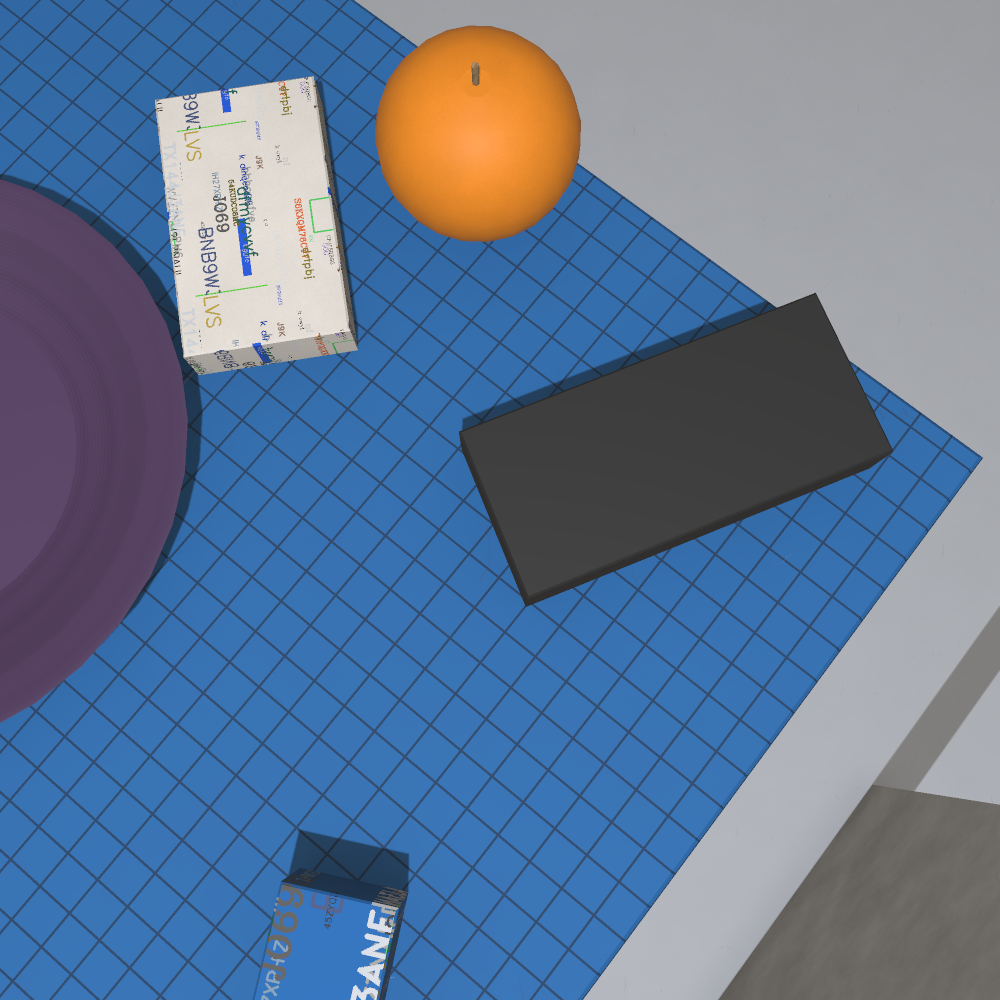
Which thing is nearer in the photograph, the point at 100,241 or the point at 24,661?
the point at 24,661

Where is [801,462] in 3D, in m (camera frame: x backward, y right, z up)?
(-0.395, 0.108, 0.013)

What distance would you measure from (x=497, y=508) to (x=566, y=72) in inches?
45.16

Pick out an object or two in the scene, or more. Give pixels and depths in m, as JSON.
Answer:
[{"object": "box", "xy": [254, 226], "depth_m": 0.421}]

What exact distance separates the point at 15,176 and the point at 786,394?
0.321 metres

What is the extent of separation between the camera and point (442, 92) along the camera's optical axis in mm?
380

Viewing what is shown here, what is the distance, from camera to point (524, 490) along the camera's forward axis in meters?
0.394

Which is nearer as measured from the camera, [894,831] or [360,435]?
[360,435]

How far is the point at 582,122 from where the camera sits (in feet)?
4.538

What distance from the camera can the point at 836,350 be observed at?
404 millimetres

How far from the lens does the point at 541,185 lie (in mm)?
394

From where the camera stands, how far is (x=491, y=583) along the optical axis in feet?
1.363

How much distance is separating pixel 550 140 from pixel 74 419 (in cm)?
20.9

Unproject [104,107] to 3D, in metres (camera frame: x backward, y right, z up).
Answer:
(-0.456, -0.164, 0.163)

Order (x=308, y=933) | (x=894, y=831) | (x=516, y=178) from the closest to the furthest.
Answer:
(x=308, y=933)
(x=516, y=178)
(x=894, y=831)

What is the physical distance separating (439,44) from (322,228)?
8.0 centimetres

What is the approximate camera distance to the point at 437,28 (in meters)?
1.411

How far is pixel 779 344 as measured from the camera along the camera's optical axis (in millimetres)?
404
